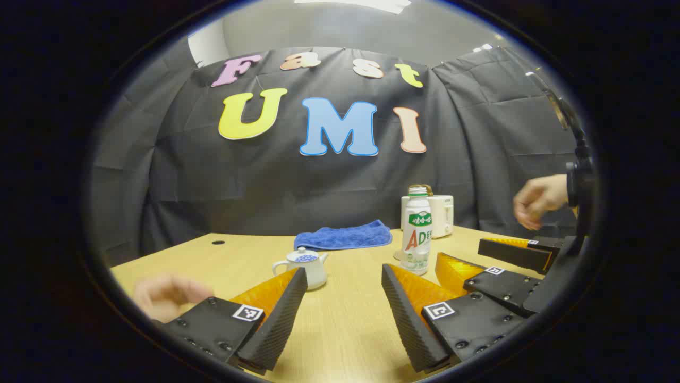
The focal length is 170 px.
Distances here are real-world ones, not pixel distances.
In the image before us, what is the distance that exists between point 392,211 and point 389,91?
1.732 feet

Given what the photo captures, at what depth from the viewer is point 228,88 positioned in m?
0.45

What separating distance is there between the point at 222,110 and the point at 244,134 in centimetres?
18.9

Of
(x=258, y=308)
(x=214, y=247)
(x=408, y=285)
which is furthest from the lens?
(x=214, y=247)

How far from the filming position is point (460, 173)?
1.899 feet

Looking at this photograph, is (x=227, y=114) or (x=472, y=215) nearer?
(x=227, y=114)

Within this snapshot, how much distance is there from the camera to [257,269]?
312 millimetres

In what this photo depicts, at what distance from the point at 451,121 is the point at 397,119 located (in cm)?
27.3

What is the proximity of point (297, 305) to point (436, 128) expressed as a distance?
2.390ft

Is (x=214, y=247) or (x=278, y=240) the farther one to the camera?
(x=278, y=240)

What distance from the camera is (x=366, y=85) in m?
0.54

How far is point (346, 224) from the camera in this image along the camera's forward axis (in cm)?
56.6

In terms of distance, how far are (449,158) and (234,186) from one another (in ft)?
2.69

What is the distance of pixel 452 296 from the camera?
66 mm

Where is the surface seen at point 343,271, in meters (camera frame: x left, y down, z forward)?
(0.000, 0.172, 0.314)

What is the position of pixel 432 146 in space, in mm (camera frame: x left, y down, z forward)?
(-338, -209, 567)

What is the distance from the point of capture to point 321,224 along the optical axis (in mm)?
562

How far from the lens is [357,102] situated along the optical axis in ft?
1.76

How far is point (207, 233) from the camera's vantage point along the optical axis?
0.51 m

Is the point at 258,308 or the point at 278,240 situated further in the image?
the point at 278,240

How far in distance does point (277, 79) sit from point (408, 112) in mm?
537

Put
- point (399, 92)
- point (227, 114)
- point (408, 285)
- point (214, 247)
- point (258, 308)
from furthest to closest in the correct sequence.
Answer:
point (399, 92) → point (227, 114) → point (214, 247) → point (408, 285) → point (258, 308)

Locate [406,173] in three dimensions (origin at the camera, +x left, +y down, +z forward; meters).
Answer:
(-0.215, -0.086, 0.562)
